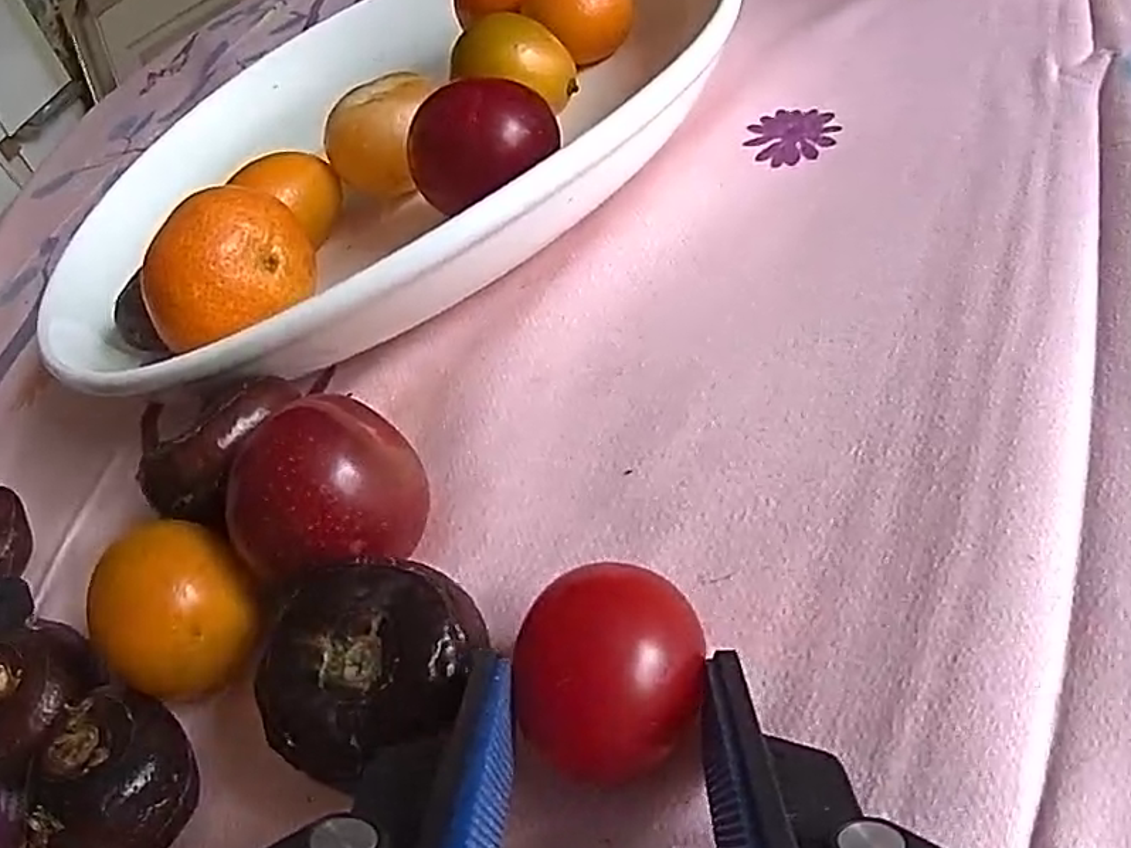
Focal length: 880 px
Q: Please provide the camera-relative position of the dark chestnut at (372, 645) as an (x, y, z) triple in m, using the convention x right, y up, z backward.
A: -0.038, -0.030, -0.134
